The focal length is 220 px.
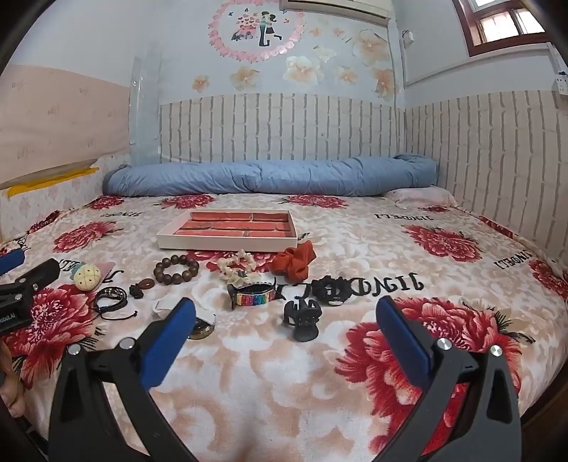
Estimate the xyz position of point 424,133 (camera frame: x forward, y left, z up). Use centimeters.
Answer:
(112.2, -92.7, 65.8)

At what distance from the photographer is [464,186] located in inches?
32.71

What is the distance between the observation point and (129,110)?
3.664 feet

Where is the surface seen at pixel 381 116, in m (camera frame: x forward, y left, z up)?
(1.327, -0.712, 0.859)

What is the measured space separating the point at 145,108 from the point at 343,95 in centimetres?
146.3

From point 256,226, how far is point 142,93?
1544 millimetres

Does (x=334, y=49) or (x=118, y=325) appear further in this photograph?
(x=334, y=49)

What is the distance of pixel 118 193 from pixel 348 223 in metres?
1.265

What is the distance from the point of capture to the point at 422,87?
1.016m

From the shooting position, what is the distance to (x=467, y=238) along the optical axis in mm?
565

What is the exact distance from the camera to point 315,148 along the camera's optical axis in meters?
1.417

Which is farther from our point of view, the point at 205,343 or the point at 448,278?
the point at 448,278

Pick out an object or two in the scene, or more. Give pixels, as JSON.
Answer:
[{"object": "rainbow-striped band", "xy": [254, 297]}]

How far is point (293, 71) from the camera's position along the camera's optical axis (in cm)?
121.0

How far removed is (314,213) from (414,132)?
1158 mm

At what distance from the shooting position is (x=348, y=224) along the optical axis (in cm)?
65.7

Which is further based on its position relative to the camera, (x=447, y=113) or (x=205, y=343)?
(x=447, y=113)

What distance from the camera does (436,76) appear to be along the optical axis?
0.846 meters
